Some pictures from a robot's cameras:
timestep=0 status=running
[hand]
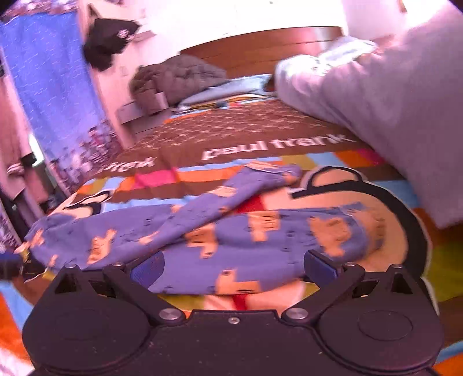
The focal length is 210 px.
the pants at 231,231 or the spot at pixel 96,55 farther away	spot at pixel 96,55
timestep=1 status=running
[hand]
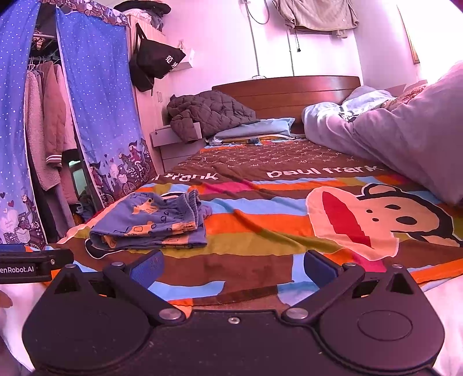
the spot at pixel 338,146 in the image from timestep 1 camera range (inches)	36.8
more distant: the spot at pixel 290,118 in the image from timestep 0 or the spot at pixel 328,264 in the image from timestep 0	spot at pixel 290,118 in the image from timestep 0
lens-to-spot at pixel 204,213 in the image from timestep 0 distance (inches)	13.1
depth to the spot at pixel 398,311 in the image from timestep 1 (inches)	1.8
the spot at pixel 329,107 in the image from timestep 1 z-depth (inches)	55.9
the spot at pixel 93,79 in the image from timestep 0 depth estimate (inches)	43.9
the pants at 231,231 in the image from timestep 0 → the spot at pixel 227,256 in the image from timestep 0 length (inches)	1.8
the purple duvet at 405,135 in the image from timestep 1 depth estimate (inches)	16.4
